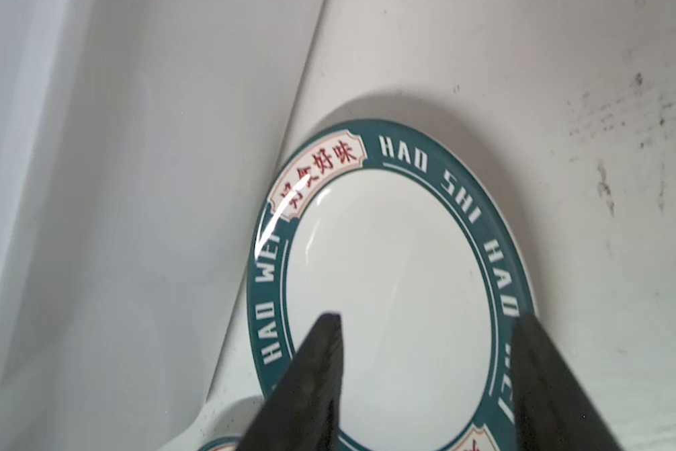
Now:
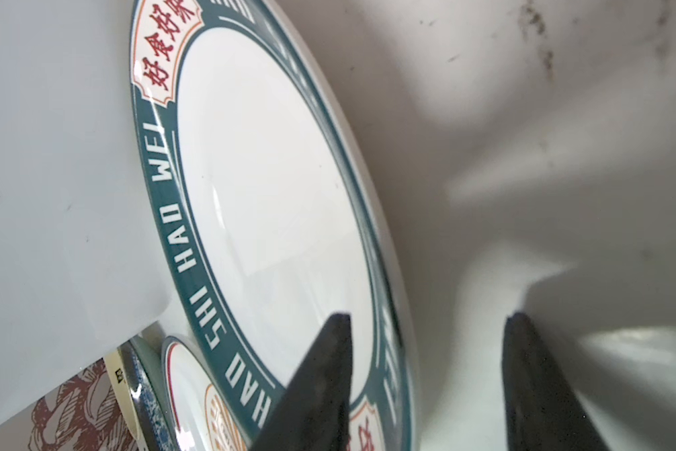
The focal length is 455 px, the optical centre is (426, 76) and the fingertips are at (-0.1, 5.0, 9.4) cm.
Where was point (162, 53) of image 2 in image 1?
[305, 181]
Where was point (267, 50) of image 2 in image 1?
[425, 186]
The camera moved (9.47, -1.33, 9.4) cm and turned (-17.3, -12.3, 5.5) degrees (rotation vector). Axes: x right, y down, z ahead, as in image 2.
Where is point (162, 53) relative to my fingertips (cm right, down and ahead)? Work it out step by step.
Match in image 1: (305, 181)
Lens distortion: small
Without the rotation = (305, 181) rotated by (17.3, 12.3, -5.5) degrees = (411, 46)
Disparity in x = 411 − 162 = 249 px
Pixels from centre = 411 − 426 = -15 px
Depth = (focal length × move right − pixels from centre × move ahead) / disparity = (455 × 9.47 − (-15) × 9.4) / 249 = (4308.85 − (-141)) / 249 = 4449.85 / 249 = 17.9 cm
Right of the camera = (x − centre x) × depth / focal length = (162 − 426) × 17.9 / 455 = -10.4 cm
Down from the camera = (y − centre y) × depth / focal length = (53 − 76) × 17.9 / 455 = -0.9 cm
From the fingertips = (right, down, depth) − fingertips = (-10.4, -0.9, 17.9) − (-0.1, 5.0, 9.4) = (-10.3, -5.9, 8.5) cm
Between the fingers? no
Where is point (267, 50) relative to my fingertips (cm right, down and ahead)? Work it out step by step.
Match in image 1: (425, 186)
Lens distortion: small
Without the rotation = (425, 186) rotated by (17.3, 12.3, -5.5) degrees = (528, 42)
Disparity in x = 528 − 267 = 261 px
Pixels from centre = 528 − 426 = 102 px
Depth = (focal length × move right − pixels from centre × move ahead) / disparity = (455 × 9.47 − 102 × 9.4) / 261 = (4308.85 − 958.8) / 261 = 3350.05 / 261 = 12.8 cm
Right of the camera = (x − centre x) × depth / focal length = (267 − 426) × 12.8 / 455 = -4.5 cm
Down from the camera = (y − centre y) × depth / focal length = (50 − 76) × 12.8 / 455 = -0.7 cm
From the fingertips = (right, down, depth) − fingertips = (-4.5, -0.7, 12.8) − (-0.1, 5.0, 9.4) = (-4.4, -5.7, 3.4) cm
Between the fingers? no
